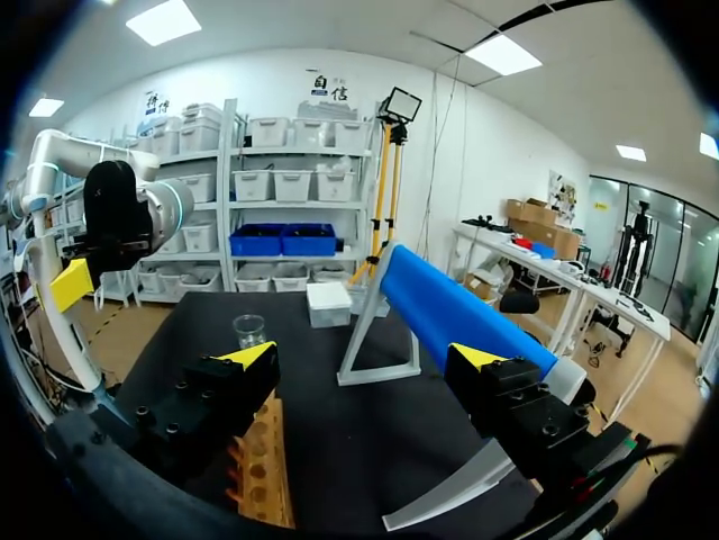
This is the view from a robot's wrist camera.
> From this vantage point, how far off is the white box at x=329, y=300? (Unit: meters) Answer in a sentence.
I'd say 0.59 m.
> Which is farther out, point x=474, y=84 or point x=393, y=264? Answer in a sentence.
Point x=474, y=84 is farther.
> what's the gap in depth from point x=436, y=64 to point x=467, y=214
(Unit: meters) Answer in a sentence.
My estimate is 0.88 m.
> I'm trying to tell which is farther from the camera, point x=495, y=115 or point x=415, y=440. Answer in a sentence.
Point x=495, y=115 is further.
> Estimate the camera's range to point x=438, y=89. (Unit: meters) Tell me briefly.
Around 2.12 m.
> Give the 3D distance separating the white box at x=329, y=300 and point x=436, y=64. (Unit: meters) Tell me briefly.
Estimated: 2.78 m.
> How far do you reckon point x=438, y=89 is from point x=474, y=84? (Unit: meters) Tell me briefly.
Roughly 0.58 m.
